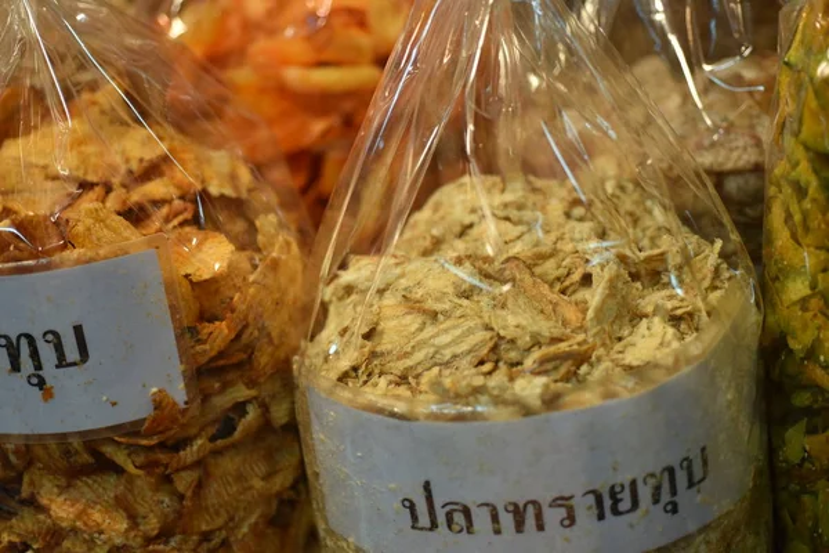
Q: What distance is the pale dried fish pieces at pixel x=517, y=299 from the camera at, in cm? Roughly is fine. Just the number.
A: 55
